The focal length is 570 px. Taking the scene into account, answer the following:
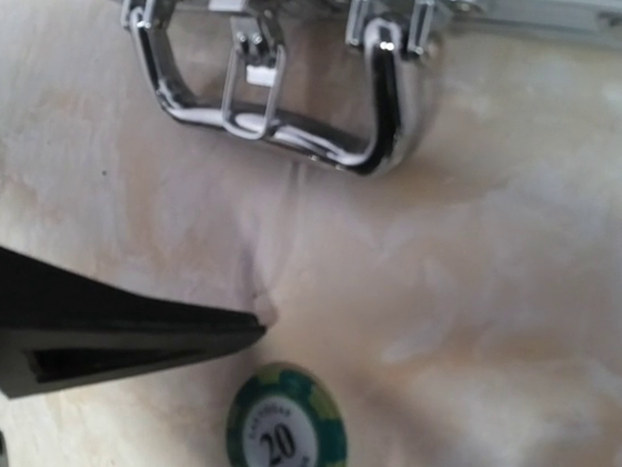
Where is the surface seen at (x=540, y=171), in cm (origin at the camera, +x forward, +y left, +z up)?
(11.2, -4.7, 1.3)

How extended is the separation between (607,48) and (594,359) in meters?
0.062

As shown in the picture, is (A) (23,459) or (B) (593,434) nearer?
(B) (593,434)

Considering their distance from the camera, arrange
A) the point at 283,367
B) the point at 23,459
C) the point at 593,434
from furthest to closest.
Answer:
the point at 23,459, the point at 283,367, the point at 593,434

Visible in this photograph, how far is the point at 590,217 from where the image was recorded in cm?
10.5

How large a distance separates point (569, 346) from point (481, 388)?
2.1cm

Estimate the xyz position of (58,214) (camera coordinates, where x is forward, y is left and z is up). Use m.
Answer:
(0.243, 0.114, 0.009)

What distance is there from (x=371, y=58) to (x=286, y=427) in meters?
0.094

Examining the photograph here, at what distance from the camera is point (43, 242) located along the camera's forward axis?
9.85 inches

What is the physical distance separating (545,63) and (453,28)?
25 millimetres

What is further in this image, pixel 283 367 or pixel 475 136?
pixel 283 367

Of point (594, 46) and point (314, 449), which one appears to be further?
point (314, 449)

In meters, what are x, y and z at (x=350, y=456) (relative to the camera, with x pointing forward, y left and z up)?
(0.134, -0.010, -0.055)

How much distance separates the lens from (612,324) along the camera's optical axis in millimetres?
100

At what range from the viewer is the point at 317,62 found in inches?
6.05

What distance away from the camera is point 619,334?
9.9cm

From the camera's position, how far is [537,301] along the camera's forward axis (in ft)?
0.361

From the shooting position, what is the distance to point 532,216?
11.3cm

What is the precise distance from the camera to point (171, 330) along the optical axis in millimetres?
130

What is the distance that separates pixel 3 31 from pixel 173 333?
0.301 metres

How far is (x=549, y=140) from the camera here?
4.40 inches

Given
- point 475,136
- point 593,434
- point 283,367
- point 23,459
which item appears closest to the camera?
point 593,434

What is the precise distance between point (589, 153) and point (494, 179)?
0.021 metres
